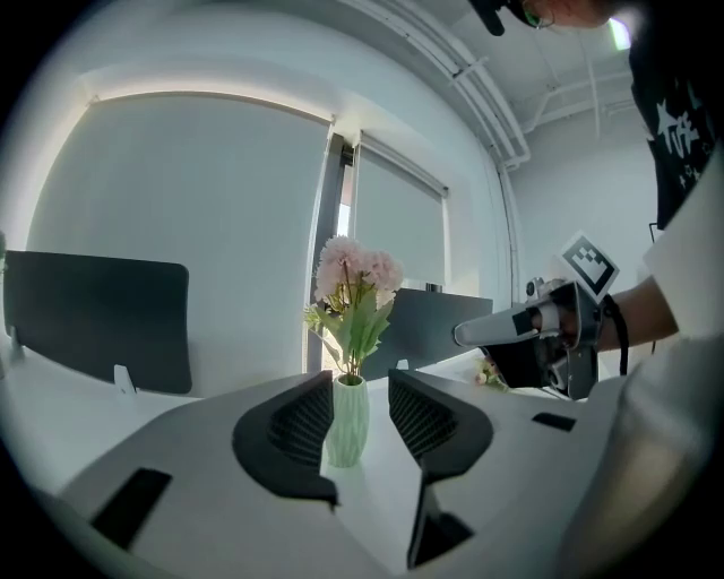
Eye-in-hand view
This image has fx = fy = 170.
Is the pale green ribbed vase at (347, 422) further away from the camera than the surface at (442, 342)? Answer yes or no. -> No.
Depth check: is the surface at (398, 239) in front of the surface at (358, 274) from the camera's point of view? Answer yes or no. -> No.
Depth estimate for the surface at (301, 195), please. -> Approx. 0.494 meters.
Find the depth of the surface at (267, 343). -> Approx. 0.435 meters.
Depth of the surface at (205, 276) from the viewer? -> Approx. 0.353 meters.
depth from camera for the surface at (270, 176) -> Approx. 0.439 meters.
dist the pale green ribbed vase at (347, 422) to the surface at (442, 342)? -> Approx. 0.470 meters.
